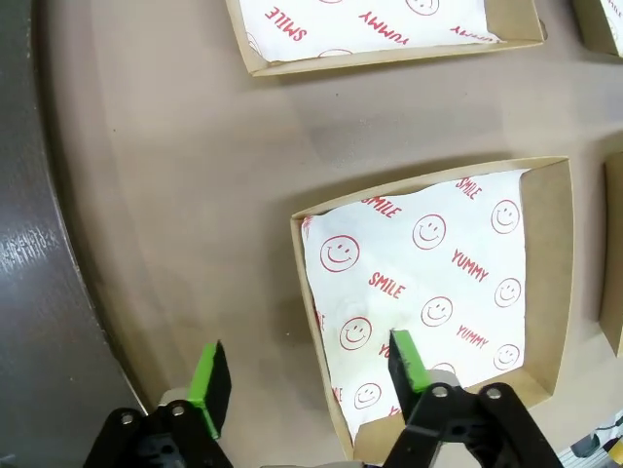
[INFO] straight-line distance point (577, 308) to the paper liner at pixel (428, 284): 125 millimetres.
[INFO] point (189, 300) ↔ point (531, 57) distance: 222 millimetres.
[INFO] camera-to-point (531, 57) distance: 147 millimetres.
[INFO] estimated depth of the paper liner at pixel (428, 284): 171 millimetres.
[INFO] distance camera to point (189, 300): 163 millimetres.
